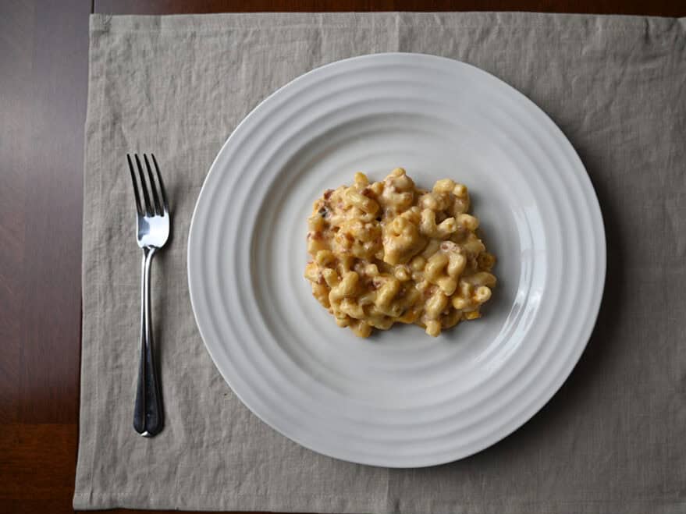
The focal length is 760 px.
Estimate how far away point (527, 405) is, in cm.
50.7
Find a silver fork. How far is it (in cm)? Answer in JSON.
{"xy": [148, 244], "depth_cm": 53.2}
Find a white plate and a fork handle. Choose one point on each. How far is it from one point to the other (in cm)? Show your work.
White plate: at (402, 360), depth ≈ 52.5 cm
Fork handle: at (146, 364), depth ≈ 52.8 cm
Offset in the image plane ≈ 17.8 cm
Depth offset = 52.8 - 52.5 = 0.3 cm
Total distance = √(offset in the image plane² + depth offset²) = √(17.8² + 0.3²) = 17.8 cm
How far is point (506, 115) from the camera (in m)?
0.52
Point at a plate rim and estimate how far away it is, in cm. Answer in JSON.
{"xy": [598, 269], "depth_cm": 51.4}
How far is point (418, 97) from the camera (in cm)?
52.1
